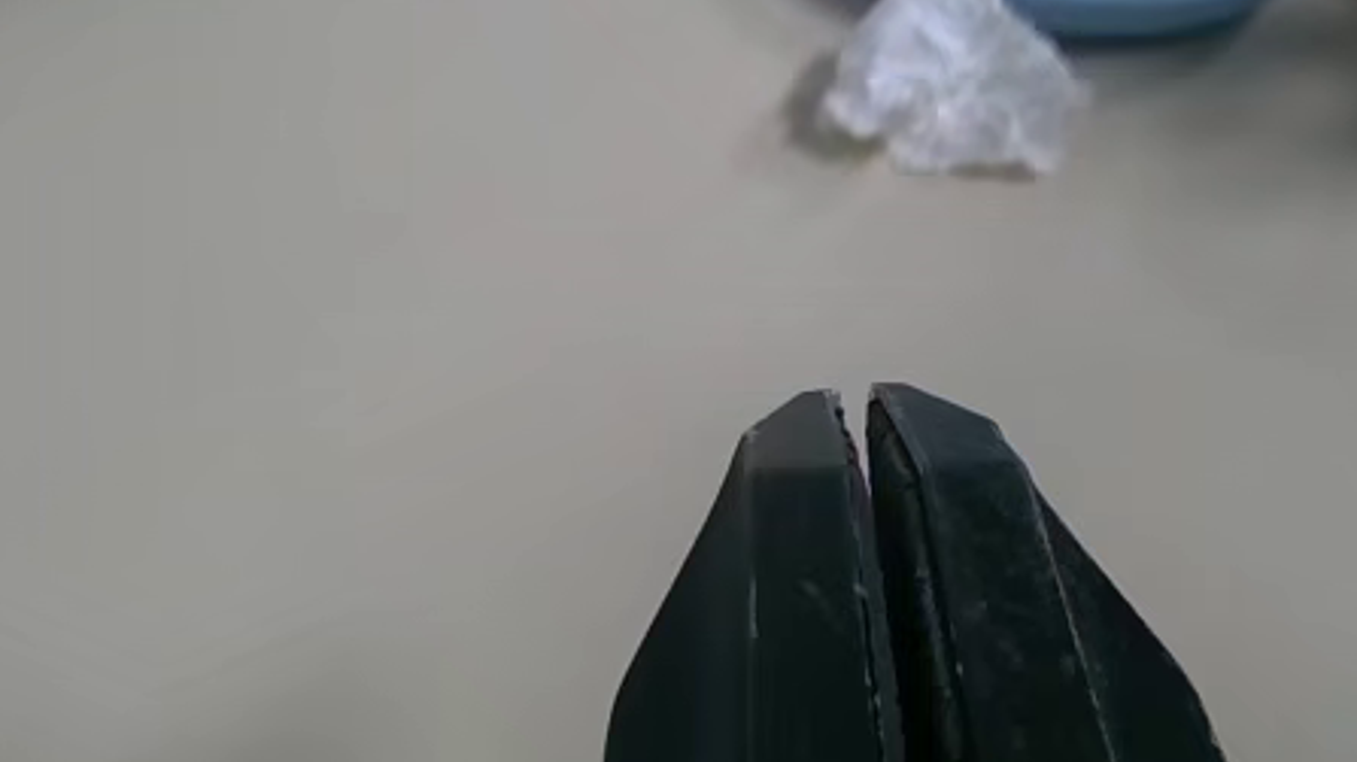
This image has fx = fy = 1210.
width check, the tissue @ [948, 77] vs 10 centimetres: is it wider
Format: JSON
Answer:
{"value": false}
If I'm looking through this camera, how far away is the tissue @ [948, 77]? Report lengths in cm. Format: JSON
Answer:
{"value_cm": 32.4}
